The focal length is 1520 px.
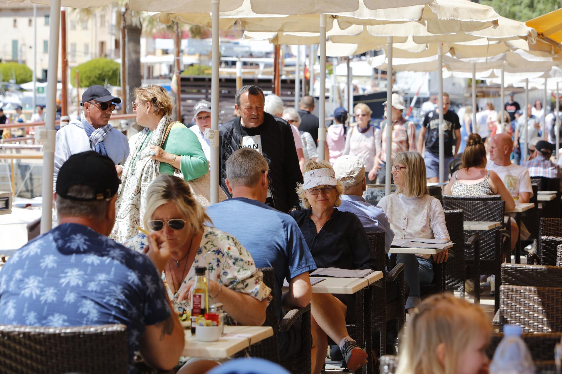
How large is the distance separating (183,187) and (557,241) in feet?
11.8

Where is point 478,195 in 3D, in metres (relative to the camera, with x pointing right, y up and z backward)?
(1.91, -0.09, -14.70)

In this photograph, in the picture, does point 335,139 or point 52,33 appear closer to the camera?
point 52,33

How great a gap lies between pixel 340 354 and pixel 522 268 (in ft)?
11.9

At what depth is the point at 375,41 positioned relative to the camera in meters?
19.1

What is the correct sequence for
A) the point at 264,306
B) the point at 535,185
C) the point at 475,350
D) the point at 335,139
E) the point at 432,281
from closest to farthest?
the point at 475,350, the point at 264,306, the point at 432,281, the point at 535,185, the point at 335,139

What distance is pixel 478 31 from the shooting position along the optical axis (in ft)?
53.2

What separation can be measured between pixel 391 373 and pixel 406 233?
7.13m

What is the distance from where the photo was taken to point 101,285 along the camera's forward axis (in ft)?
16.0

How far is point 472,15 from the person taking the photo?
13.5 m

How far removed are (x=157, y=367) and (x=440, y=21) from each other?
10.2m

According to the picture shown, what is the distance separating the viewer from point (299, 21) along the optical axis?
16.1 meters

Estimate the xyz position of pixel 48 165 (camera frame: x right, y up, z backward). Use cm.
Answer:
(-110, 10, -720)

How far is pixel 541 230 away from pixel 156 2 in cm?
347

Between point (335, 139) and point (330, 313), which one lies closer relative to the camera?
point (330, 313)

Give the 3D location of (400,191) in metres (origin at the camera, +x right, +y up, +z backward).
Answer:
(0.94, -0.03, -12.02)

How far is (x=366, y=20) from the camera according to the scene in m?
14.5

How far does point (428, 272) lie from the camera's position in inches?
444

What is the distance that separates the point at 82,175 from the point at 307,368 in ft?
9.13

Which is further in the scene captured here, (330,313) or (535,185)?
(535,185)

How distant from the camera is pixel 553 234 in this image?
36.3ft

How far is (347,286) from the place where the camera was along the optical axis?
7.57m

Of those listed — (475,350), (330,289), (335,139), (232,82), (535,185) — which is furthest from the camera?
(232,82)
